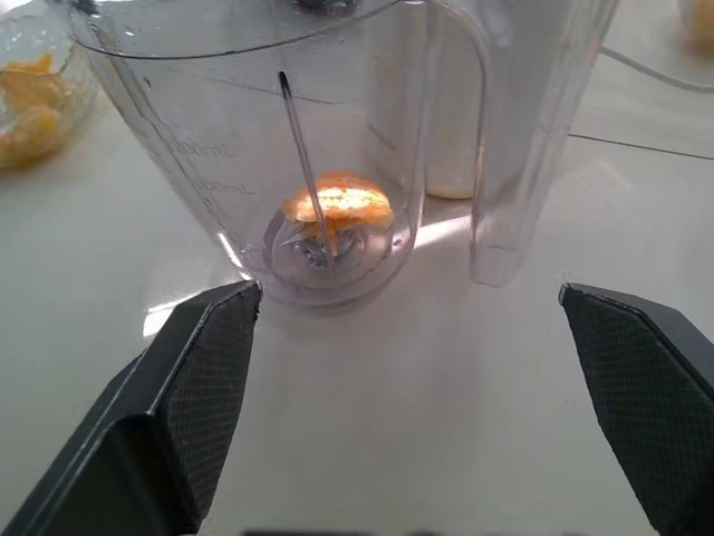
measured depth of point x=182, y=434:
6.2 cm
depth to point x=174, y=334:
7.1 cm
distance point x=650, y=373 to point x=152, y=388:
7.6 cm
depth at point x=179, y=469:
6.1 cm
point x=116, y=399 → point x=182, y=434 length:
1.0 cm
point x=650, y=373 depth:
7.0 cm
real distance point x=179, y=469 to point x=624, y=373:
7.4 cm
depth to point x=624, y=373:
7.7 cm
